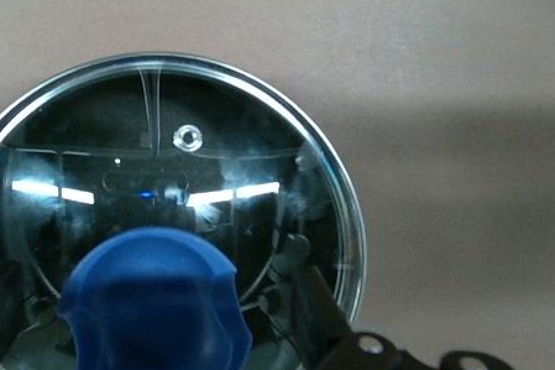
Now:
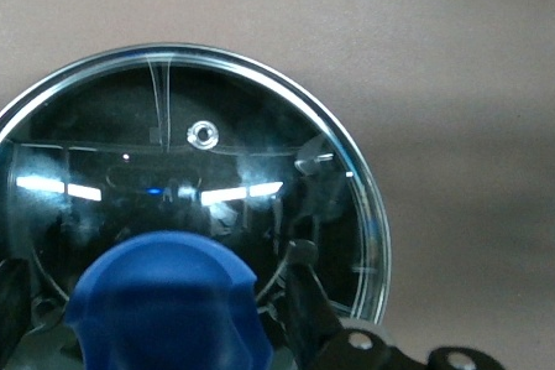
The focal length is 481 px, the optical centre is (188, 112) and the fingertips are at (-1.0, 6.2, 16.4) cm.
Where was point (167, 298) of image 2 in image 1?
[153, 290]
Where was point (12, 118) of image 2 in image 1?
[8, 123]
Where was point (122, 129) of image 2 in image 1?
[114, 134]
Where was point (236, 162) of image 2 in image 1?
[220, 164]
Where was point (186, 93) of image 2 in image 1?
[174, 99]
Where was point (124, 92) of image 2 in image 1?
[114, 98]
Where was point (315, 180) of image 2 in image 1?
[294, 181]
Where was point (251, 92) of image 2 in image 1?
[235, 97]
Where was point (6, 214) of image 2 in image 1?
[2, 215]
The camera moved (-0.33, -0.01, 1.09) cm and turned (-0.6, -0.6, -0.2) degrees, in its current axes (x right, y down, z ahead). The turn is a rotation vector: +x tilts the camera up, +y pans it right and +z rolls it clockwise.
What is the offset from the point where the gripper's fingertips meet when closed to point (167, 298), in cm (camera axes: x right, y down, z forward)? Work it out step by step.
Same point in image 1: (153, 290)
Lens distortion: small
Without the rotation = (153, 290) rotated by (0.6, 0.6, 0.2) degrees = (158, 284)
Shift in y = 284 - 298 = -14 px
Pixels from centre = 284 - 112 = 172 px
Depth = (focal length × move down - pixels from centre × move ahead) / shift = (481 × (-0.01) - 172 × 1.09) / (-14) = (-4.81 - 187.48) / (-14) = -192.29 / (-14) = 13.7 cm
Right of the camera = (x - centre x) × depth / focal length = (167 - 188) × 13.7 / 481 = -0.6 cm
Down from the camera = (y - centre y) × depth / focal length = (298 - 112) × 13.7 / 481 = 5.3 cm
Offset = (right, down, depth) - fingertips = (-0.6, 5.3, 13.7) - (-1.0, 6.2, 16.4) = (0.4, -0.9, -2.7) cm
Is that point where the fingertips would close? maybe
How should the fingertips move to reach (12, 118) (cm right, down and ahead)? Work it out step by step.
Same point in image 1: (8, 123)
Lens distortion: small
Without the rotation = (8, 123) rotated by (0.6, 0.6, 0.2) degrees = (14, 117)
Shift in x = 14 - 12 = 2 px, too small to triangulate
Depth ≈ 17.5 cm
Right of the camera = (x - centre x) × depth / focal length = (12 - 188) × 17.5 / 481 = -6.4 cm
Down from the camera = (y - centre y) × depth / focal length = (118 - 112) × 17.5 / 481 = 0.2 cm
Offset = (right, down, depth) - fingertips = (-6.4, 0.2, 17.5) - (-1.0, 6.2, 16.4) = (-5.4, -6.0, 1.1) cm
Is that point where the fingertips would close? no
